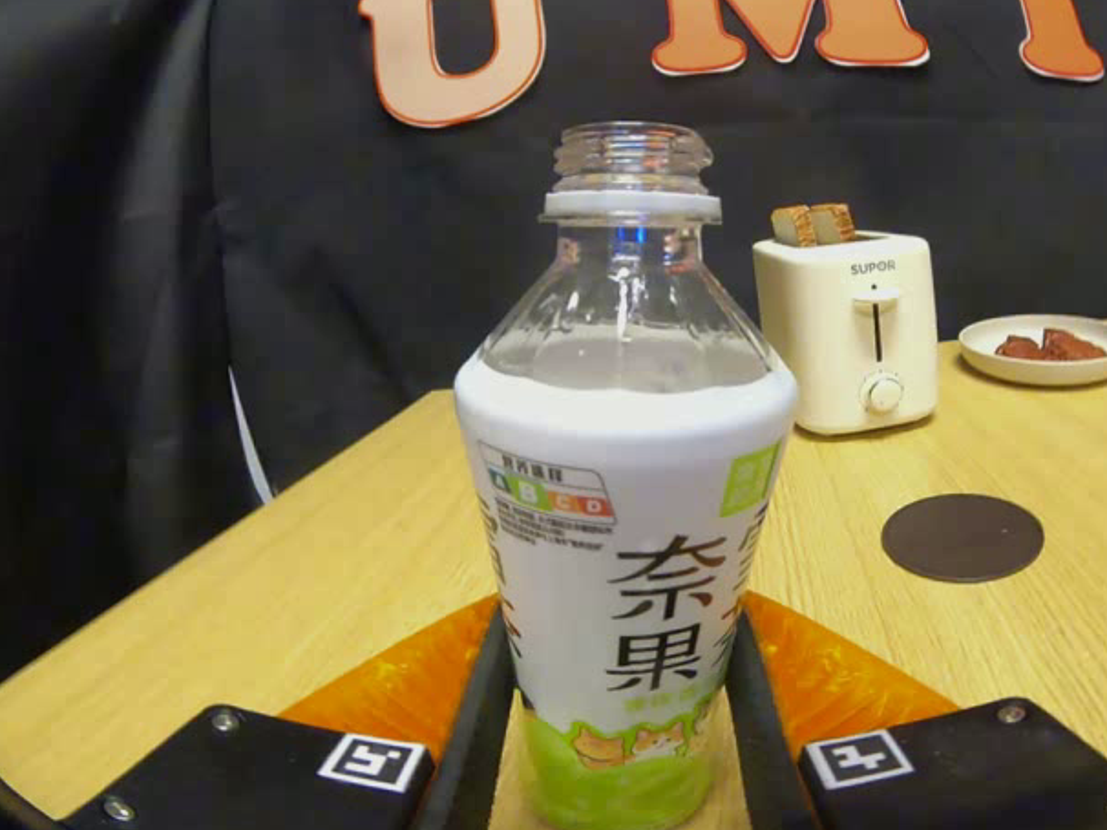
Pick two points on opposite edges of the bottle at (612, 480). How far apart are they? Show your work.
Physical span ≈ 4.9 cm
Opposite edges: (481, 506), (782, 448)
Span in pixels = √((782 − 481)² + (506 − 448)²) = 307 px
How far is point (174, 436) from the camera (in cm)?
65.4
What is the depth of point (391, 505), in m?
0.405
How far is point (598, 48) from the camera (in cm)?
63.6
